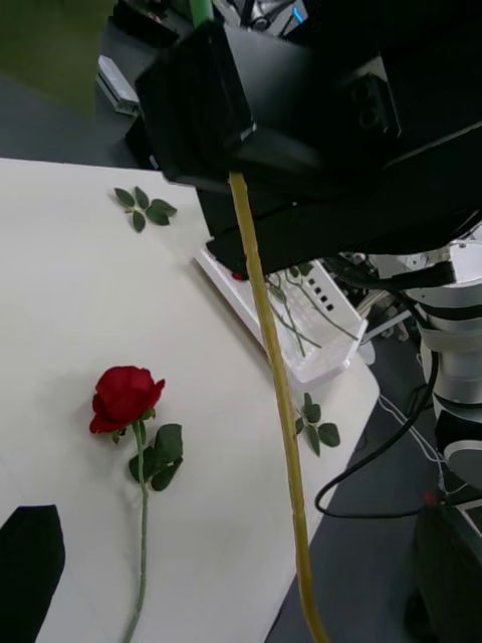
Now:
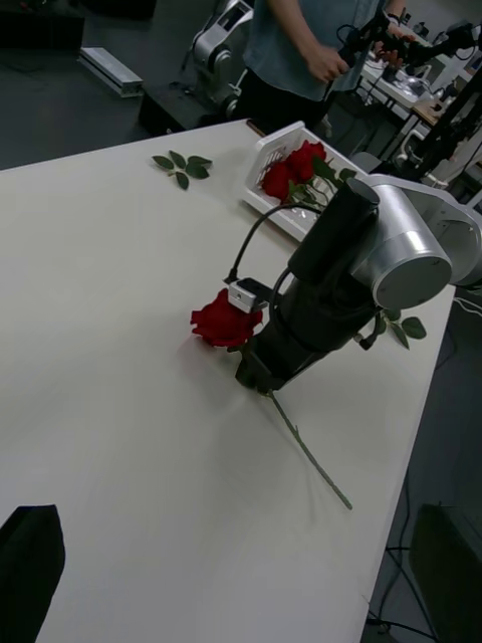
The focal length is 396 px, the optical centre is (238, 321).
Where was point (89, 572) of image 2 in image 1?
out of view
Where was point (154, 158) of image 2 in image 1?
[115, 190]
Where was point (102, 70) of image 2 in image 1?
[104, 80]
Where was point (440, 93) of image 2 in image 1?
hidden
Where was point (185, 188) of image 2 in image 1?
[139, 231]
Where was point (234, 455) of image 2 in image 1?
[91, 562]
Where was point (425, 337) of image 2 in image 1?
[338, 445]
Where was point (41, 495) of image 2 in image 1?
out of view
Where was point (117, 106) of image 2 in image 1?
[108, 118]
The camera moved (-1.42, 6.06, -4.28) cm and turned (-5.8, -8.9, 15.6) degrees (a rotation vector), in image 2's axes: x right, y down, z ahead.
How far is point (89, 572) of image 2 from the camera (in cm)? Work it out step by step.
In image 1: out of view, so can't triangulate
Estimated depth ≈ 33.4 cm
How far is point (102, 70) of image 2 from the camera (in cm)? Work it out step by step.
In image 1: (104, 80)
Lens distortion: small
With the camera's turn undone = (104, 80) rotated by (5.8, 8.9, -15.6) degrees = (98, 75)
Shift in y = 75 − 70 = 5 px, too small to triangulate
Estimated depth ≈ 249.7 cm
